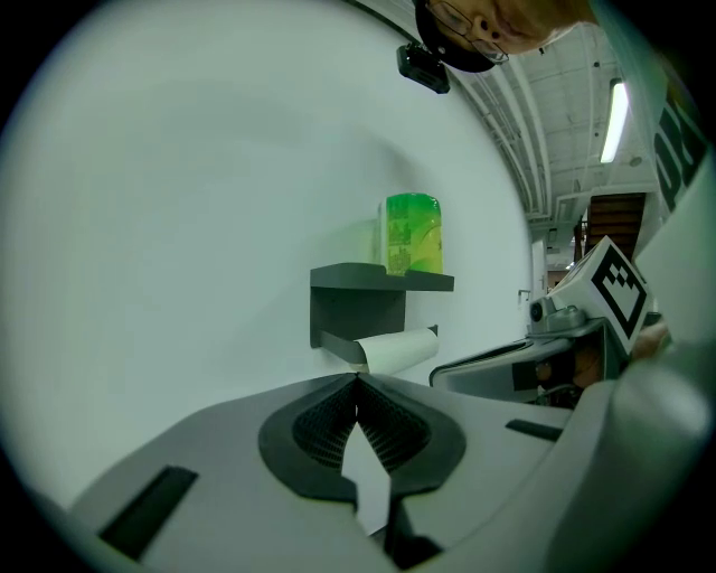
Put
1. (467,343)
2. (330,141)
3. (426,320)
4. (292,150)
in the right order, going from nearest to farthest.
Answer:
(292,150), (330,141), (426,320), (467,343)

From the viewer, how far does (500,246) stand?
661mm

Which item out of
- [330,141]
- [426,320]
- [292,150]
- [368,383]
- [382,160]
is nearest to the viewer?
[368,383]

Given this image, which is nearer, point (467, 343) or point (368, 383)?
point (368, 383)

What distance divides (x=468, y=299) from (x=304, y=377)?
0.457 m

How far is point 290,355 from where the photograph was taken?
190 millimetres

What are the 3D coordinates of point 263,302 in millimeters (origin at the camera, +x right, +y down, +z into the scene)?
(-107, 19, 174)

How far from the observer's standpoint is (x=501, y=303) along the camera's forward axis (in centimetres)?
66.2

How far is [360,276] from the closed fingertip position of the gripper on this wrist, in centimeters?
6.4

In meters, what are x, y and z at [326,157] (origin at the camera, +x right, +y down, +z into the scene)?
(-0.047, -0.186, 0.208)

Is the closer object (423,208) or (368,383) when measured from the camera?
(368,383)

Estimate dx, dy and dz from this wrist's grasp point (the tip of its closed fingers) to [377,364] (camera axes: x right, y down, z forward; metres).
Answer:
(0.008, 0.016, 0.030)

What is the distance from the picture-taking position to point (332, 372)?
221mm

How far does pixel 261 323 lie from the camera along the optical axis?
0.173 metres

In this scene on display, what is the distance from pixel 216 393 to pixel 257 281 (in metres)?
0.143

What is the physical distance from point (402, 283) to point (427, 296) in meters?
0.204

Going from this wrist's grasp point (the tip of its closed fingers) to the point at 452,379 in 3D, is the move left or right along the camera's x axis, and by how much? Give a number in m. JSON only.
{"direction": "right", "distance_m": 0.055}

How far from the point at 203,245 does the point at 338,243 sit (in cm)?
16.1

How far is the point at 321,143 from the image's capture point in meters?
0.202

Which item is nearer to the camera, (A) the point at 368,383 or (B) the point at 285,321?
(A) the point at 368,383

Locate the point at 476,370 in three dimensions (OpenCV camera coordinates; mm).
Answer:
(73, 53, 86)

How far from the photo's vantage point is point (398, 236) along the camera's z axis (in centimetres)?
19.2

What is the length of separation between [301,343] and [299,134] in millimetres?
284

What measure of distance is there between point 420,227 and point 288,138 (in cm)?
21.3

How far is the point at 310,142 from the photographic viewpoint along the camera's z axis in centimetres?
19.3

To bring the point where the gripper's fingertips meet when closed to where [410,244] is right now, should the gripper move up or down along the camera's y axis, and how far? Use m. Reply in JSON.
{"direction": "up", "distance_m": 0.101}

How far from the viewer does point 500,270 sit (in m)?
0.649
